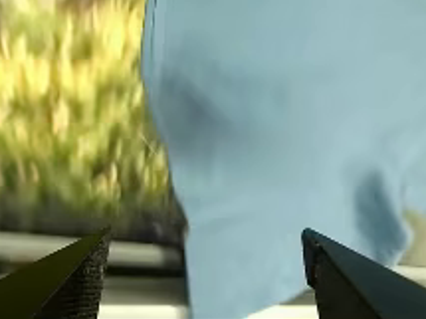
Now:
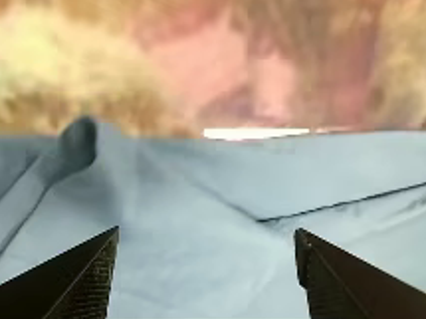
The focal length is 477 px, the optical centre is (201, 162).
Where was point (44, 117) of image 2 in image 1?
out of view
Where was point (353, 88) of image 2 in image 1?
out of view
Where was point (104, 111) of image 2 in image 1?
out of view
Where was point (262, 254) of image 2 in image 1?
out of view
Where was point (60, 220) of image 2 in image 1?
out of view
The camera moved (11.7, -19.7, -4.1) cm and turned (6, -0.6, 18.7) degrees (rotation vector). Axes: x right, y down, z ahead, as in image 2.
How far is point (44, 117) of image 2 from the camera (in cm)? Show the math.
In image 1: out of view, so can't triangulate
Estimated depth ~ 25.0 cm
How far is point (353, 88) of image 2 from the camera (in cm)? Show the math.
In image 1: out of view, so can't triangulate
Estimated depth ~ 38.1 cm
